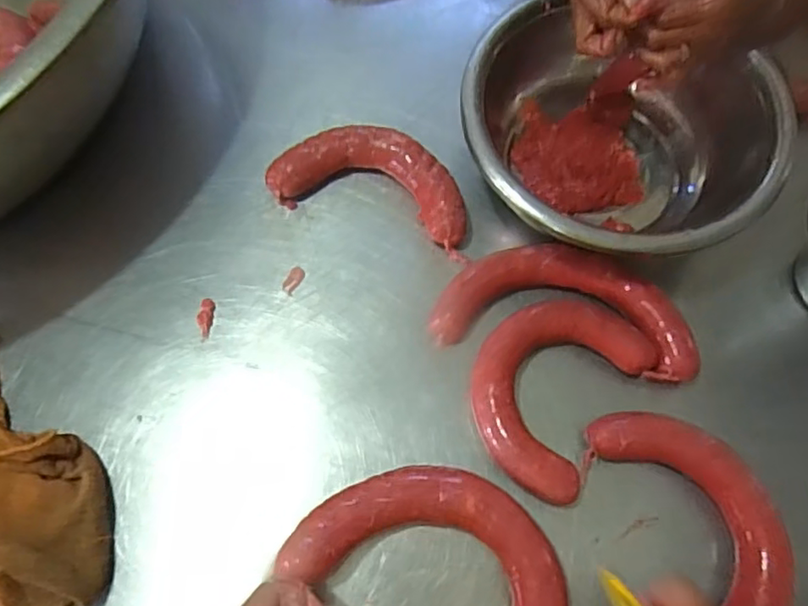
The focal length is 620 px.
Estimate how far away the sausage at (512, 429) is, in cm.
55.1
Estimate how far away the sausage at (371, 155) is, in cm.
63.2
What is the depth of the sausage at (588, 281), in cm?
58.2
